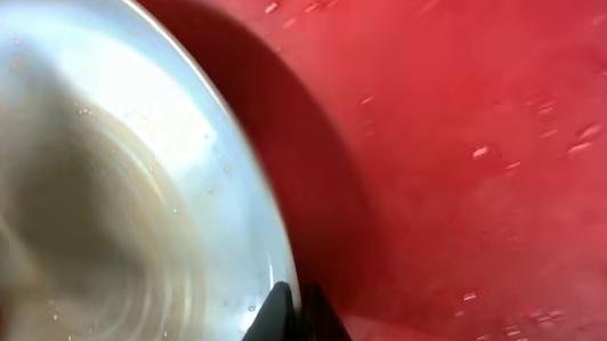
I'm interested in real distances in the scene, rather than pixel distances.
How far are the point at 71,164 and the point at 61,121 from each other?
0.045 feet

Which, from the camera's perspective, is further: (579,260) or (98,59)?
(98,59)

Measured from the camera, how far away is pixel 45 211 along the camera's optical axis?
0.388 ft

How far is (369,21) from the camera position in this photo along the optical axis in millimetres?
86

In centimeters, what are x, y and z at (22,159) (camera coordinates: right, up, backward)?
(-9.2, 0.4, -11.8)

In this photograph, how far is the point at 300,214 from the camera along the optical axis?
0.10 m

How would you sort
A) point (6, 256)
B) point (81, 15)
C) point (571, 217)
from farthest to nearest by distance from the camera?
point (6, 256) > point (81, 15) > point (571, 217)

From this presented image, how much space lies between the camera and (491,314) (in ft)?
0.29

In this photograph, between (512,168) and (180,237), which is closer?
(512,168)

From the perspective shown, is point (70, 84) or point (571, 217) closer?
point (571, 217)

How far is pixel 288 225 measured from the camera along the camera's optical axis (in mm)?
101

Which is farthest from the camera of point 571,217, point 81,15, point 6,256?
point 6,256

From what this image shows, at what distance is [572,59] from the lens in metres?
0.08

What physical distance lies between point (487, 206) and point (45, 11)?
13.1cm

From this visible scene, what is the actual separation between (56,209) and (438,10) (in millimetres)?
124

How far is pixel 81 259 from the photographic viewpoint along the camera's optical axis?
0.12 m

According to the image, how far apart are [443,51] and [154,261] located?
3.80 inches

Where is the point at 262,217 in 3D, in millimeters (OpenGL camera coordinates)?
(-11, -12, -98)

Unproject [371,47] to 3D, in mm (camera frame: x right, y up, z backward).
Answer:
(16, 29, -87)

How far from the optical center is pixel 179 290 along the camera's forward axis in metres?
0.11

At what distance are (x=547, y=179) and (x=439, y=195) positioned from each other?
22 millimetres

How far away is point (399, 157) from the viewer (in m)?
0.09
